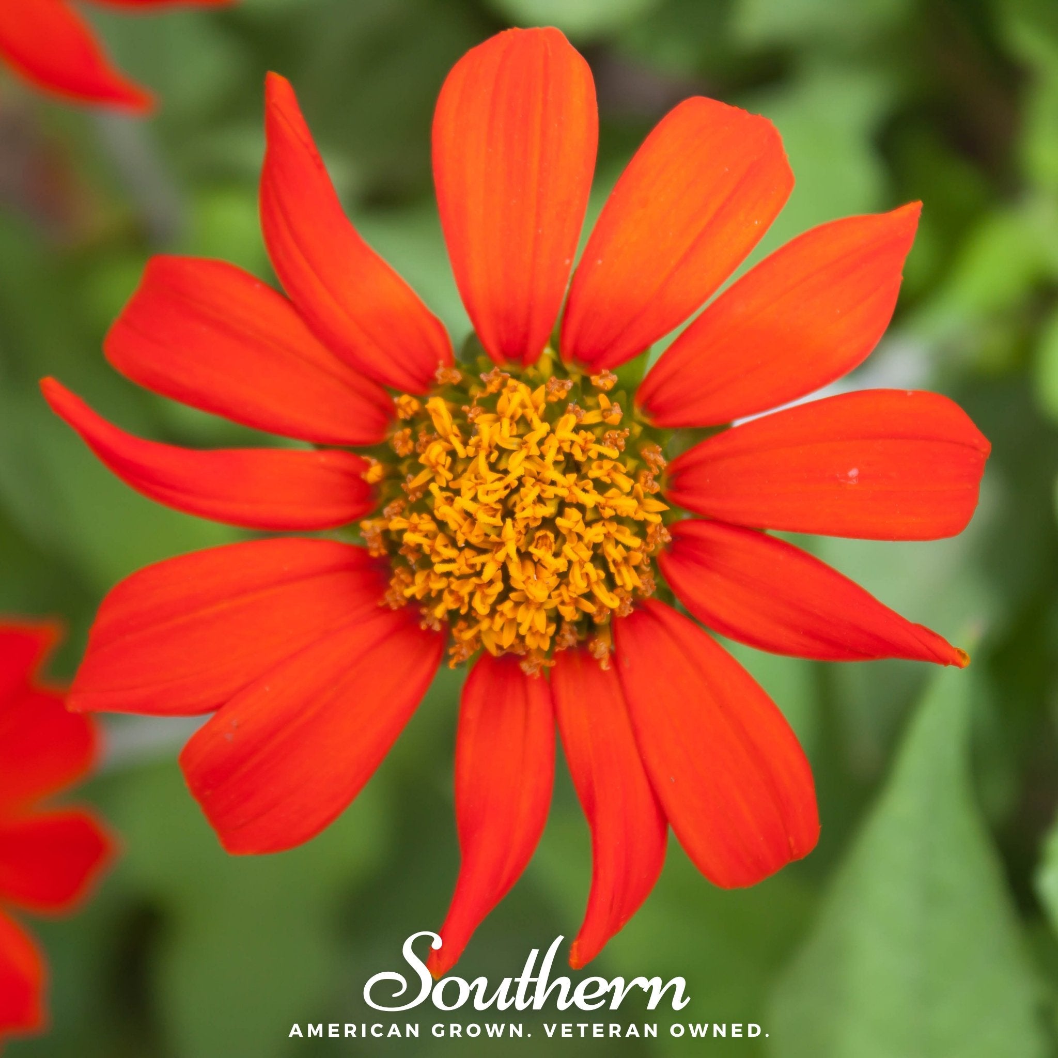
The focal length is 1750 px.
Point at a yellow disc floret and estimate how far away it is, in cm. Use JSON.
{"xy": [519, 510], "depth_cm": 13.6}
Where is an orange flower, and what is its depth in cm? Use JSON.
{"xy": [527, 493], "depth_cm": 13.7}
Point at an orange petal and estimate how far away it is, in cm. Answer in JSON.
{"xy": [513, 181], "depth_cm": 13.2}
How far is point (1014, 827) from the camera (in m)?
0.200
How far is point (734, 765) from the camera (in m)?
0.133
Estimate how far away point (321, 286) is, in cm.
13.4
